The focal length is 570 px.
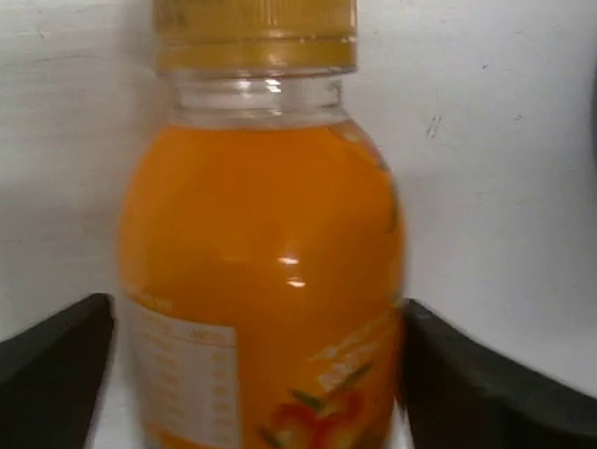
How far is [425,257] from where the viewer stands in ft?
0.59

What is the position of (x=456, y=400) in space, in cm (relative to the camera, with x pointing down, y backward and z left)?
(3.0, -9.7, -2.7)

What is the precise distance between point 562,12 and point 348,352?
108 millimetres

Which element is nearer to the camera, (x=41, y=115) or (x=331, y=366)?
(x=331, y=366)

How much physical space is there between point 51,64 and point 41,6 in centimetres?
1.2

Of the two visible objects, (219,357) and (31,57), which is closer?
(219,357)

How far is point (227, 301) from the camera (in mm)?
96

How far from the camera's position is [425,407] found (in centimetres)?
11.7

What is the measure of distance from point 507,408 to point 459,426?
0.02 m

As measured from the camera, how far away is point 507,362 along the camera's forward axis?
0.326 feet

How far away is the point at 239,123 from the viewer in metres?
0.10

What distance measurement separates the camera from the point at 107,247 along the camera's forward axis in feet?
0.50

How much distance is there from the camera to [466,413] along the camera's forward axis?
0.302 ft

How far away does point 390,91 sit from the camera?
0.497ft

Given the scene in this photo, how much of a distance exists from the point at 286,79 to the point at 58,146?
6.7cm

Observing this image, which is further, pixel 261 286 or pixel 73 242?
pixel 73 242

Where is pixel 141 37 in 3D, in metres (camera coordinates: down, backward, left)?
(-0.043, -0.130, 0.036)

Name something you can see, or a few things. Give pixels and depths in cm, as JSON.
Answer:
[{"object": "short orange bottle", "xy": [259, 314], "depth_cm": 9.7}]
